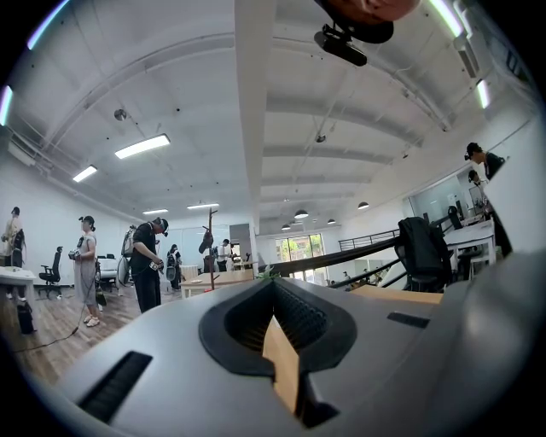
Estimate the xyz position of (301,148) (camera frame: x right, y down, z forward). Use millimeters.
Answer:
(786, -1816, 3168)

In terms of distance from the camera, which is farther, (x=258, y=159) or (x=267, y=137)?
(x=267, y=137)

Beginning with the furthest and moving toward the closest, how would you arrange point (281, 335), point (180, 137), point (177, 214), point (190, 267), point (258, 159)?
point (177, 214), point (190, 267), point (180, 137), point (258, 159), point (281, 335)

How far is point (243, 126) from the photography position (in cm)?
95.2

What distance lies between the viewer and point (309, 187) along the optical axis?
16.894 ft

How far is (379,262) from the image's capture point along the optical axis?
18.445 ft

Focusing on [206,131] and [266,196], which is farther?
[266,196]

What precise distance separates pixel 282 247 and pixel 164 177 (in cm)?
545.8

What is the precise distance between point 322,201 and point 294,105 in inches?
201.83

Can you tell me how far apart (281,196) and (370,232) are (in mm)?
4755

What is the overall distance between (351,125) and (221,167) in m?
3.558

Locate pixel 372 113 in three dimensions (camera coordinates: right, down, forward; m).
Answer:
(2.198, -2.280, 1.932)

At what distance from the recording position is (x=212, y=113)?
180.7cm

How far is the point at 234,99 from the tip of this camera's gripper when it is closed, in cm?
260.3

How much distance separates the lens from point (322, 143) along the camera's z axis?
3.077 meters

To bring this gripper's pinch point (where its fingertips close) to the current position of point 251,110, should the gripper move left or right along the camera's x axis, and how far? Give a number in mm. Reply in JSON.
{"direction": "left", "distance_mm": 167}

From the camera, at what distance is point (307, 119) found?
2.291 metres

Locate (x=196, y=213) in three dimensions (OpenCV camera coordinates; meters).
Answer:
(-3.075, -0.123, 4.826)

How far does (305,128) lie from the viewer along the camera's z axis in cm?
251.8

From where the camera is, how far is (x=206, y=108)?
169.1 cm

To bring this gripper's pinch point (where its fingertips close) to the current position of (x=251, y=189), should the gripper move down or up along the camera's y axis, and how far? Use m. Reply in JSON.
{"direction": "up", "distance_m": 0.518}

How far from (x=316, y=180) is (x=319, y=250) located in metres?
3.538

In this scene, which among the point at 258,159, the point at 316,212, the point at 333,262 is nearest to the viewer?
the point at 333,262

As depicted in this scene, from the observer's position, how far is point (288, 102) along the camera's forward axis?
1.855 m

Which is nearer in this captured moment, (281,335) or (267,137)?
(281,335)

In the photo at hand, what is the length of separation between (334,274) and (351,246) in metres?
2.036

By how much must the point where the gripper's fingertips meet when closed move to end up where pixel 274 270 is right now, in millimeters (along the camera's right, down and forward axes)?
(5, 276, 638)
